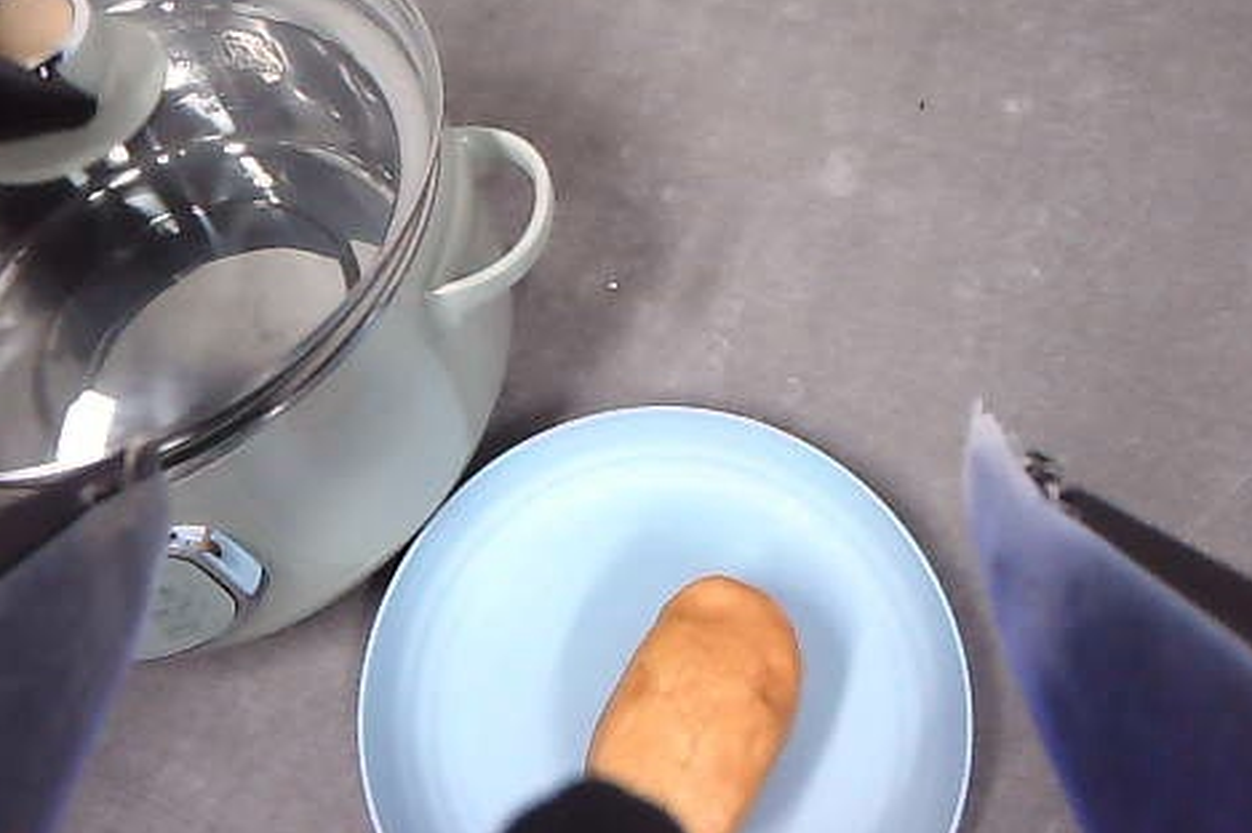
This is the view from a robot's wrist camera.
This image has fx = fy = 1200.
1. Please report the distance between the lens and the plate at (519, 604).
The depth is 0.435 meters.
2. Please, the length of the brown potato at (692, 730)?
Best guess, 0.071 meters.
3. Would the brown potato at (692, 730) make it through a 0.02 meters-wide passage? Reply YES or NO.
NO
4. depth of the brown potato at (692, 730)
It's roughly 0.354 meters from the lens.
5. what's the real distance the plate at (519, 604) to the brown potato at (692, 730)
Straight line: 0.099 meters.
